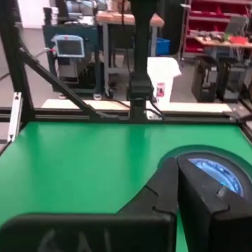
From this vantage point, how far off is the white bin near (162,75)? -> About 2.36 metres
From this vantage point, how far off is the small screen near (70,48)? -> About 2.47 metres
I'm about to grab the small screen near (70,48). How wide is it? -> About 0.24 metres
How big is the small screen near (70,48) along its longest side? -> About 0.36 metres
